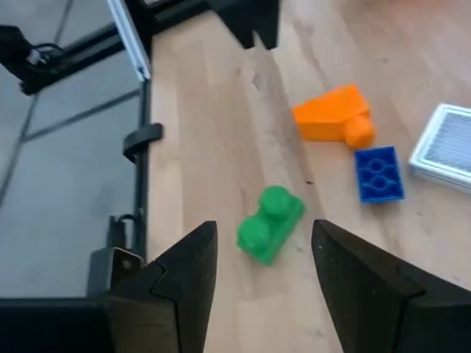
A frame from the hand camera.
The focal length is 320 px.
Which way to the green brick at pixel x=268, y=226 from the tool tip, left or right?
Going by the photo, right.
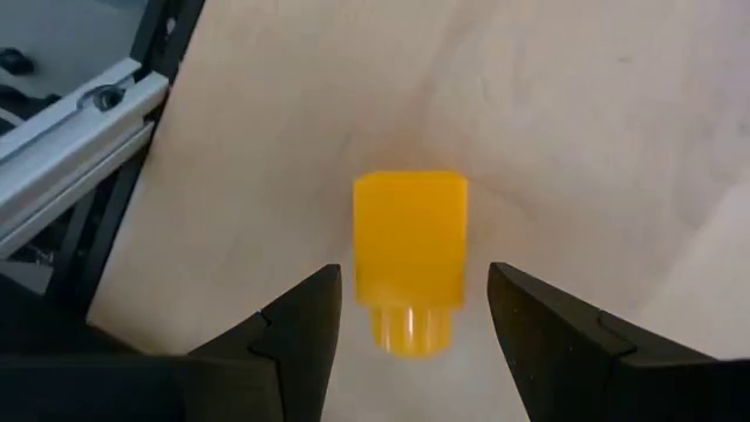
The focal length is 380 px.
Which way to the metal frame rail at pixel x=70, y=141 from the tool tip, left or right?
Going by the photo, left.
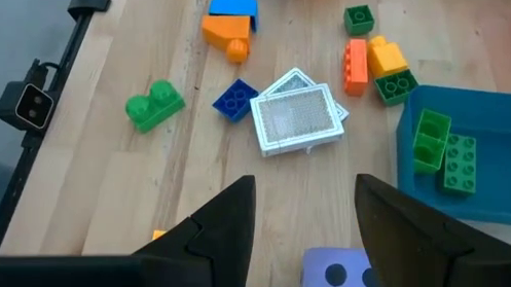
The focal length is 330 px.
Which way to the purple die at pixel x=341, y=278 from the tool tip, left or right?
Going by the photo, right.
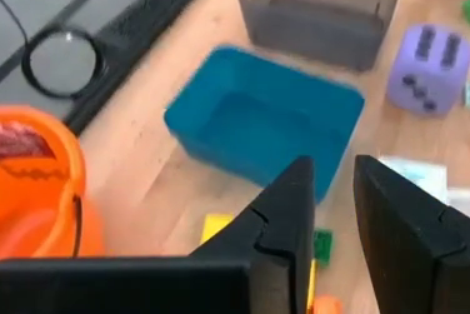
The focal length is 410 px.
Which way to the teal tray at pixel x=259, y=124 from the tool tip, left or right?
Going by the photo, left.
